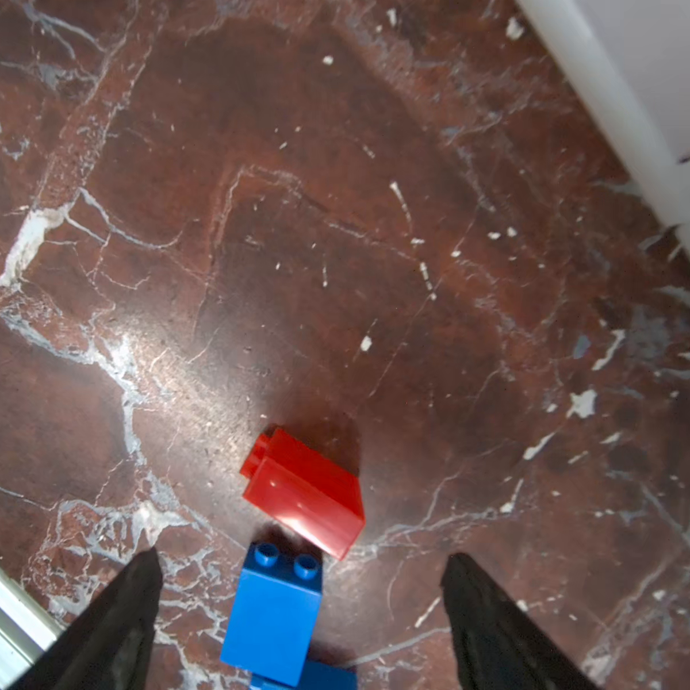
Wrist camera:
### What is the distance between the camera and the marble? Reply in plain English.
Its depth is about 6.0 inches.

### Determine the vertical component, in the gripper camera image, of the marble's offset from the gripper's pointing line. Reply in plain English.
Offset is 2.2 inches up.

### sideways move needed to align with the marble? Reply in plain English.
Looks like 2.7 inches left.

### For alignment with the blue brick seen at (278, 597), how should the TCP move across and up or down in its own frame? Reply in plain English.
Shift it 0.3 inches left and 2.2 inches down.

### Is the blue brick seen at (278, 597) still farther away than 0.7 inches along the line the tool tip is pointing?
Yes.

